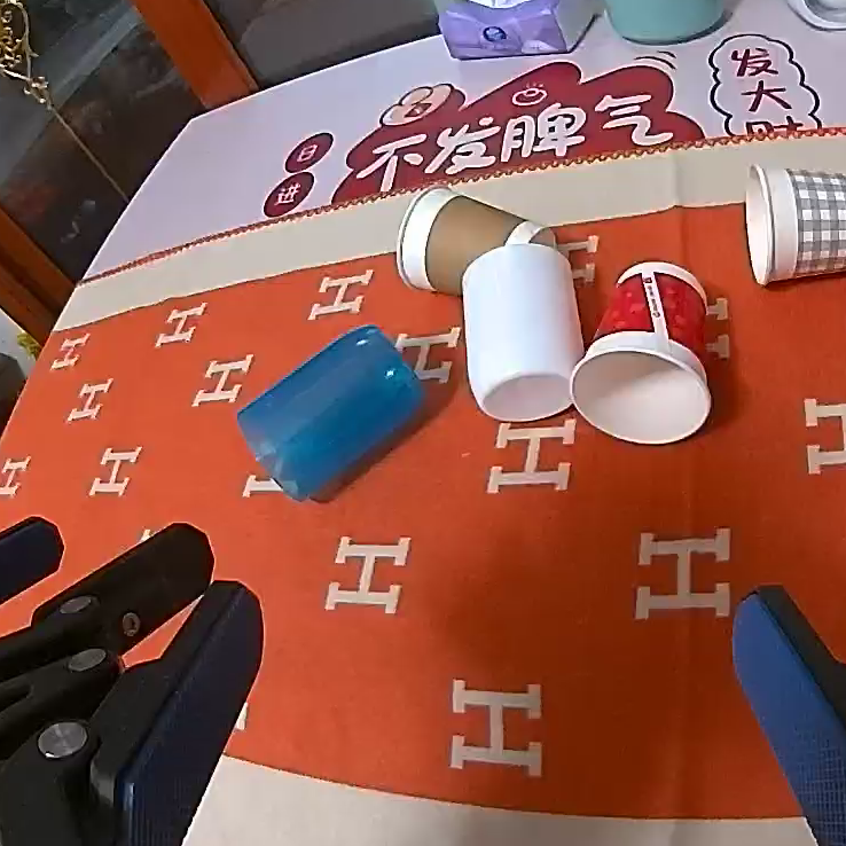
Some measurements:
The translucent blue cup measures 70 millimeters across.
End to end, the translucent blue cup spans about 105 millimeters.
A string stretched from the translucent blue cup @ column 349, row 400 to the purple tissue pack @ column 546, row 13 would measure 456 millimeters.
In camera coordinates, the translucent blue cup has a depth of 406 millimeters.
